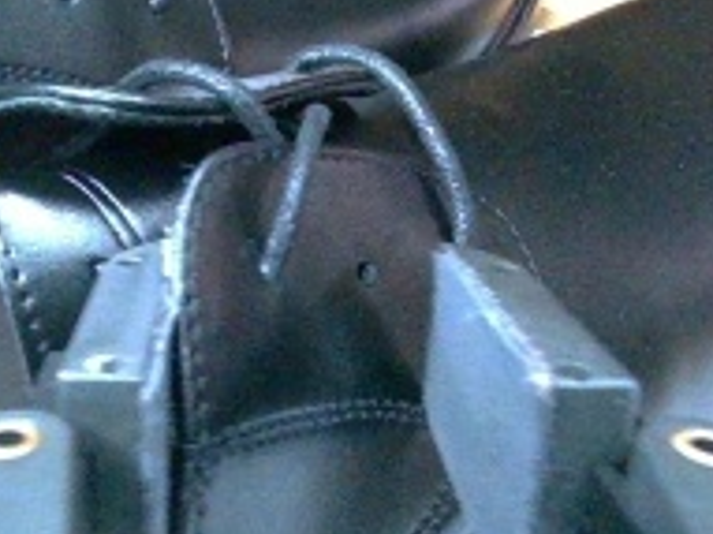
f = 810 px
Is it pixel (1, 151) or pixel (602, 487) that's farther from the camera?
Pixel (1, 151) is the more distant one.

Estimate depth: pixel (449, 278). In cm, please.
The depth is 9.3 centimeters.

Tell me how far into the scene pixel (319, 181) sits, measured from the camera. In cm, please.
The depth is 9.6 centimeters.

the depth at pixel (98, 184)? In cm, please.
About 11.5 centimeters from the camera.

